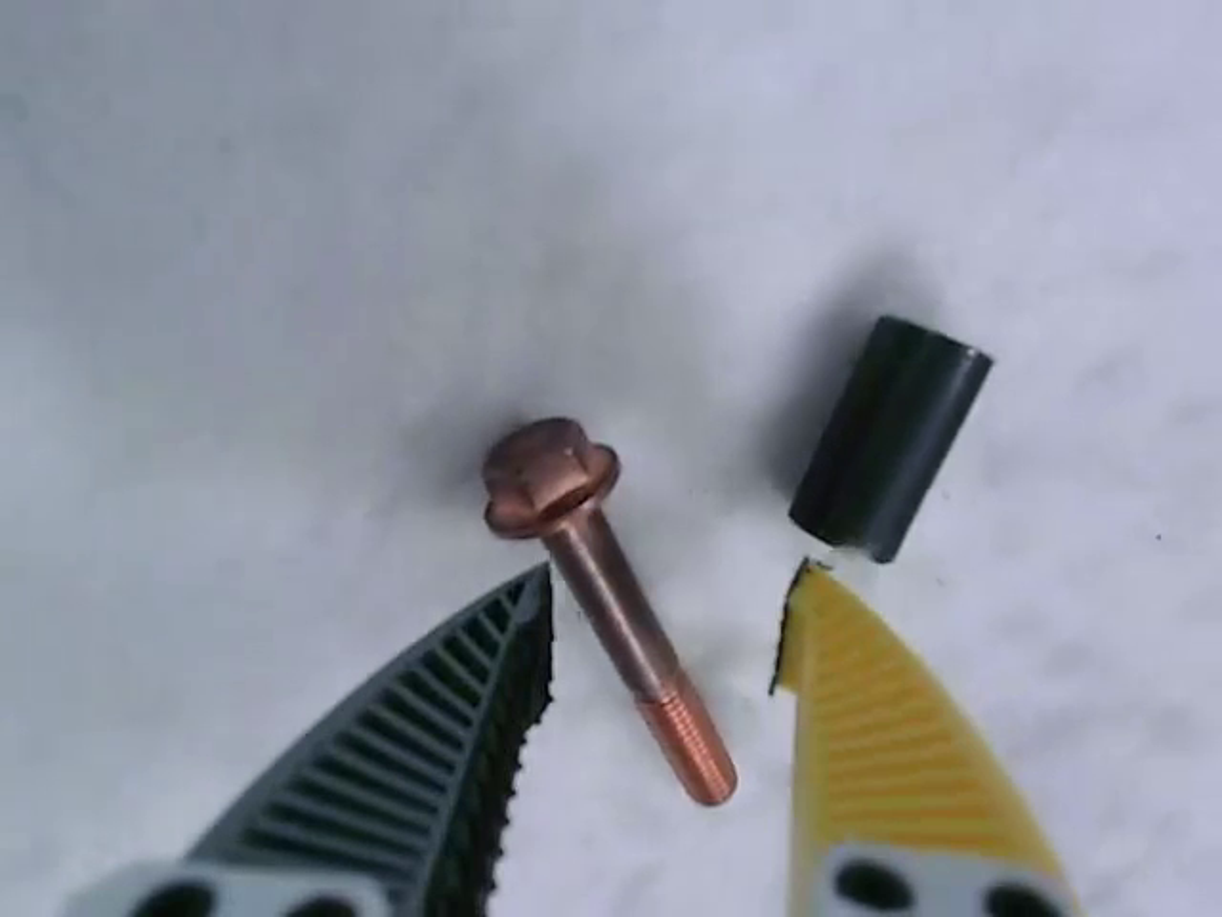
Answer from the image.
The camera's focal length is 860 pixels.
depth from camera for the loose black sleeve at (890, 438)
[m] roughly 0.133 meters
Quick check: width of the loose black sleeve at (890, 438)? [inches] roughly 0.7 inches
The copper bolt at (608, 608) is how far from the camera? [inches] roughly 5.3 inches
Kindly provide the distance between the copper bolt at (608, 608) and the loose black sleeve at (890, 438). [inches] roughly 2.0 inches
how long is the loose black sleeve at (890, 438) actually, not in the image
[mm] roughly 36 millimeters
